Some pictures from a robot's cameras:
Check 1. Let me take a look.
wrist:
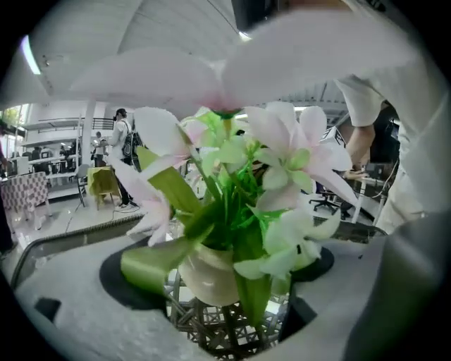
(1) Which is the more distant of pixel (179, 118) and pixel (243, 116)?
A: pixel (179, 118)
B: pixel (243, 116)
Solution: A
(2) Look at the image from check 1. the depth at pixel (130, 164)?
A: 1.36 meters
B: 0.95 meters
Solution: A
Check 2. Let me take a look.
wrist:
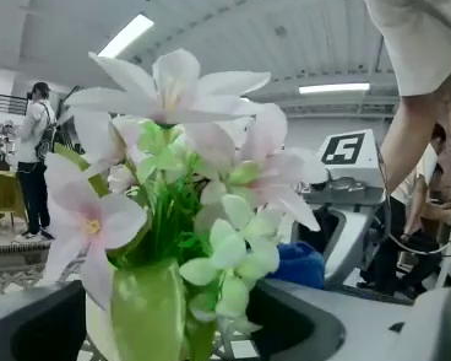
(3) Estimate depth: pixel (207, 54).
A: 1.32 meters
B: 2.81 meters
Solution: B
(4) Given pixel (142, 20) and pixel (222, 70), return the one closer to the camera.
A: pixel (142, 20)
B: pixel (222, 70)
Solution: A
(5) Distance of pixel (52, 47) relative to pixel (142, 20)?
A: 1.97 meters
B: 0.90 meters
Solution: A
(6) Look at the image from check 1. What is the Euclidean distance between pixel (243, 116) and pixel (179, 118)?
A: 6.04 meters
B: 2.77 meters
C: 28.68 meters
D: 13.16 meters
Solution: B
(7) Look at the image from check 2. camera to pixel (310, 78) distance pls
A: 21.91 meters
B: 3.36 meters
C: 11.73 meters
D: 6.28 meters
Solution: B
